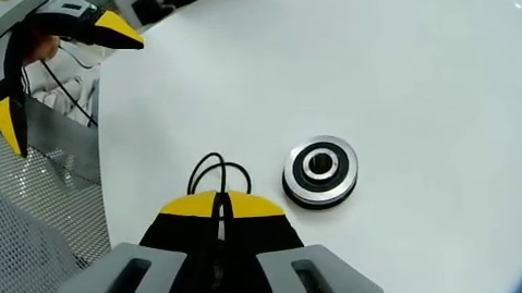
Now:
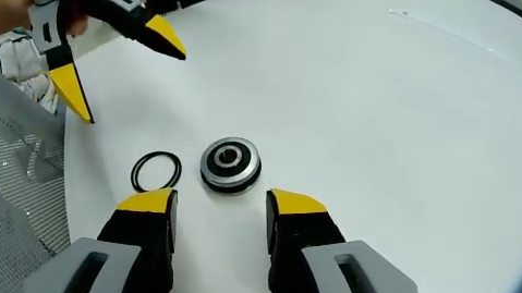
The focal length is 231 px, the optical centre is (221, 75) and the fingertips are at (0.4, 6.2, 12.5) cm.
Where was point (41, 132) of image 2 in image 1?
[71, 145]
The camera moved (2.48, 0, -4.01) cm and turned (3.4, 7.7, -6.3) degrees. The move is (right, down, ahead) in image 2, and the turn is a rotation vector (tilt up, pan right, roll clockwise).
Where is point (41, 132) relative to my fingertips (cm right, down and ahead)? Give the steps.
Same point in image 1: (71, 145)
Lens distortion: too large to triangulate
Estimated depth: about 22.7 cm
Right of the camera: about -23.5 cm
Down from the camera: about 7.4 cm
Offset = (right, down, depth) - fingertips = (-23.5, 7.4, 22.7) - (0.4, 6.2, 12.5) = (-23.9, 1.2, 10.2) cm
Between the fingers? no
